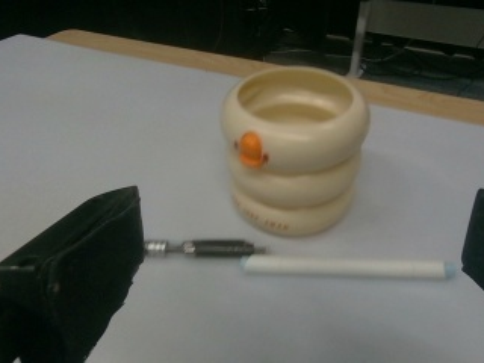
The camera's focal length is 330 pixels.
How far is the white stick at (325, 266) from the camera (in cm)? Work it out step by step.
Real size ≈ 14.7 cm
Edges: (241, 263), (454, 271)
Size in pixels = √((454 - 241)² + (271 - 263)²) = 213 px
Depth = focal length · real size / size in pixels = 330 · 14.7 / 213 = 22.8 cm
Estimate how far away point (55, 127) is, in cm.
37.3
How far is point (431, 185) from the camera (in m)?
0.30
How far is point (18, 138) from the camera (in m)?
0.36
